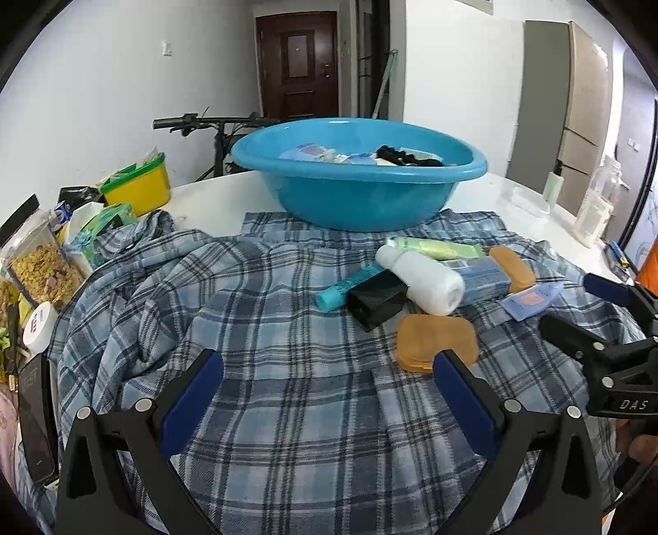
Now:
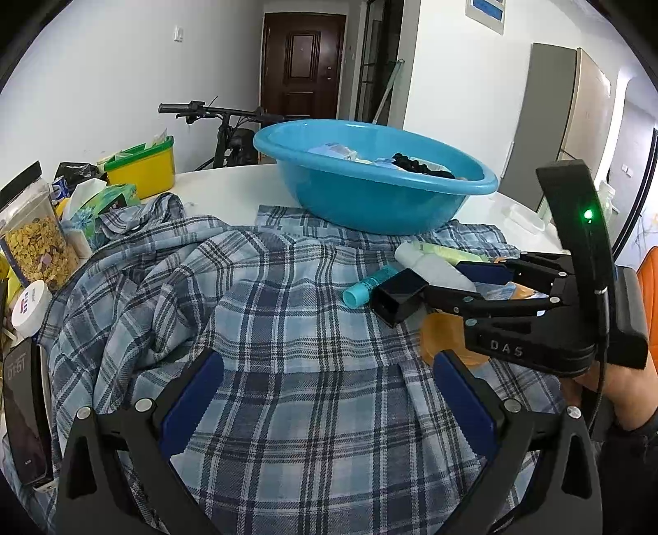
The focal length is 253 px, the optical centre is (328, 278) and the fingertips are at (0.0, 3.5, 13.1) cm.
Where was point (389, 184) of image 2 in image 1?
[363, 182]
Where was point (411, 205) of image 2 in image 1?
[389, 200]
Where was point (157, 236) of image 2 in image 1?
[147, 253]
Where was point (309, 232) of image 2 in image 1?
[290, 236]
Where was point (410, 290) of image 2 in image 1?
[385, 292]
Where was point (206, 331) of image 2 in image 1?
[183, 341]
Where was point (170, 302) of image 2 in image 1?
[152, 316]
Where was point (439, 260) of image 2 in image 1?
[420, 257]
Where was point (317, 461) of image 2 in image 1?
[280, 466]
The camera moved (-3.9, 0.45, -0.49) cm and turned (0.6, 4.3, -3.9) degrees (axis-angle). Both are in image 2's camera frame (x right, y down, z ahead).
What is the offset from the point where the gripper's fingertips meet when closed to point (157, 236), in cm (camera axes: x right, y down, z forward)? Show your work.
Same point in image 1: (147, 253)
Lens distortion: too large to triangulate
Depth by eye ≈ 21.5 cm
Right of the camera ≈ -17.6 cm
Down from the camera ≈ -4.3 cm
From the fingertips = (right, down, depth) - fingertips = (-17.6, -4.3, 21.5) - (0.0, 3.5, 13.1) = (-17.6, -7.8, 8.4) cm
Would closing now pinch that exact spot? no
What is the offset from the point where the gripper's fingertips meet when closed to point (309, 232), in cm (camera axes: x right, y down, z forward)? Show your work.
Same point in image 1: (290, 236)
Lens distortion: small
With the camera's turn undone = (290, 236) rotated by (-0.6, -4.3, 3.9) degrees = (273, 235)
Parallax in x = 273 - 309 = -36 px
Pixels from centre = 273 - 328 = -55 px
Depth = (focal length · move right - pixels from centre · move ahead) / parallax = (253 · (-3.9) - (-55) · (-0.49)) / (-36) = (-986.7 - 26.95) / (-36) = -1013.65 / (-36) = 28.2 cm
Right of the camera = (x - centre x) · depth / focal length = (309 - 328) · 28.2 / 253 = -2.1 cm
Down from the camera = (y - centre y) · depth / focal length = (232 - 278) · 28.2 / 253 = -5.1 cm
From the fingertips = (right, down, depth) - fingertips = (-2.1, -5.1, 28.2) - (0.0, 3.5, 13.1) = (-2.1, -8.6, 15.1) cm
Would closing now pinch that exact spot? no
